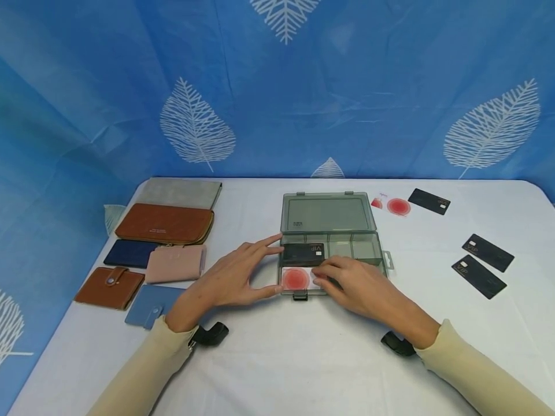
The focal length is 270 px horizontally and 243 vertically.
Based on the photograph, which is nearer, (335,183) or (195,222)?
(195,222)

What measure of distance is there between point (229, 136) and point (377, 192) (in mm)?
374

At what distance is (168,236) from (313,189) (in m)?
0.35

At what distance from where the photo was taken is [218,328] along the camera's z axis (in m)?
0.46

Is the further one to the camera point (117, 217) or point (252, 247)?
point (117, 217)

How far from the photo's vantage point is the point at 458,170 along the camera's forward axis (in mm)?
625

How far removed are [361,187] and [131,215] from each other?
0.54 m

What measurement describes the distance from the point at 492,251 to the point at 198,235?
1.993ft

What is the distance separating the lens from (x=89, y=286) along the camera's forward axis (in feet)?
1.80

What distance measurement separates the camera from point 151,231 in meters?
0.60

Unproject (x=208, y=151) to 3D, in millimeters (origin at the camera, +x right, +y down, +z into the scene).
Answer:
(-157, -144, 636)

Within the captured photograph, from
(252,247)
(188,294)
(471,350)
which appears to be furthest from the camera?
(252,247)

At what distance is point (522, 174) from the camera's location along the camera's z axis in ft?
1.98

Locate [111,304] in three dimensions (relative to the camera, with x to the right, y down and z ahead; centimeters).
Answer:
(-30.3, 19.7, 52.4)

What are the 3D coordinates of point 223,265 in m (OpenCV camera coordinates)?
(-0.095, 0.114, 0.489)

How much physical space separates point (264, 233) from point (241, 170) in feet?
0.72

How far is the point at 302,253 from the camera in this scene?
0.56 m

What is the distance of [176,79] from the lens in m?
0.51

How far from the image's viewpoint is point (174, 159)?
0.68 meters

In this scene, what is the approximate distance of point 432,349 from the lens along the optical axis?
1.145 ft

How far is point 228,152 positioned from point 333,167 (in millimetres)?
258

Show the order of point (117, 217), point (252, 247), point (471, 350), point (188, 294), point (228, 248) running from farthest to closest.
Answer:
1. point (117, 217)
2. point (228, 248)
3. point (252, 247)
4. point (188, 294)
5. point (471, 350)

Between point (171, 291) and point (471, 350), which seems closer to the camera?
point (471, 350)
